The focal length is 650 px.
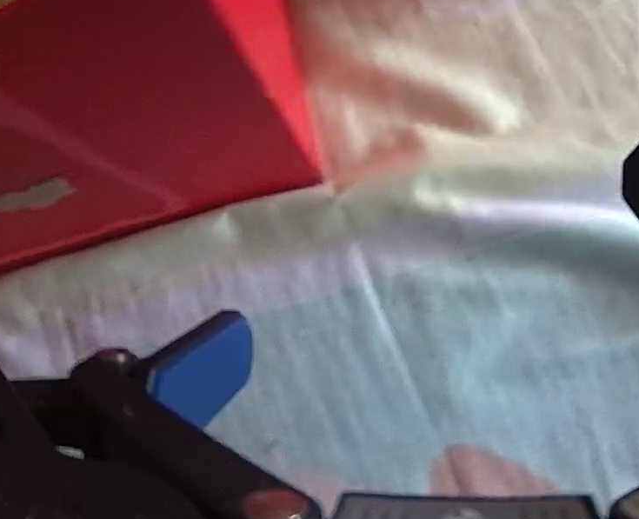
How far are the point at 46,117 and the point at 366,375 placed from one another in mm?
119

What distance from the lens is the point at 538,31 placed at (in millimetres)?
212

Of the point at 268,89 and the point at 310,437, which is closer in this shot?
the point at 268,89

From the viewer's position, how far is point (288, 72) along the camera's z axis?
0.190m

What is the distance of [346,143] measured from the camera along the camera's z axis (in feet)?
0.708

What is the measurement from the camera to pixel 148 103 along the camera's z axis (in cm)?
14.4

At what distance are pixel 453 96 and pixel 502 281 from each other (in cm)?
6.6

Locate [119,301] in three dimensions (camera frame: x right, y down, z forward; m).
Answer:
(-0.071, 0.016, 0.220)

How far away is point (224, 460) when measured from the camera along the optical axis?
0.257 ft

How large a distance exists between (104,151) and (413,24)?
0.123 metres

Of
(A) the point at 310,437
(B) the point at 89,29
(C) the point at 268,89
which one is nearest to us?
(B) the point at 89,29

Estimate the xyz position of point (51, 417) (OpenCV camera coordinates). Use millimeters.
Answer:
(-43, 26, 94)

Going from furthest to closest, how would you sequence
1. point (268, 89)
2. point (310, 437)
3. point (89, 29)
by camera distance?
point (310, 437), point (268, 89), point (89, 29)

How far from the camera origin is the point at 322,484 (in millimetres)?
194

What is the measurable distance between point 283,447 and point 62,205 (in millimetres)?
99

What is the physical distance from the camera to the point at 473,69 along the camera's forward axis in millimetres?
214

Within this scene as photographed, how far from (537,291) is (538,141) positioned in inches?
2.04

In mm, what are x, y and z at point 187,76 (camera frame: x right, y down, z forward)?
(-30, -39, 137)

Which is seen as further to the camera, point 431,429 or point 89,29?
point 431,429

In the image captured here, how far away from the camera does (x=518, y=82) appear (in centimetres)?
21.0

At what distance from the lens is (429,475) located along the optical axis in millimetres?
188

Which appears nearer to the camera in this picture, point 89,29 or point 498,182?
point 89,29

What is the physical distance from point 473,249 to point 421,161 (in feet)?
0.112
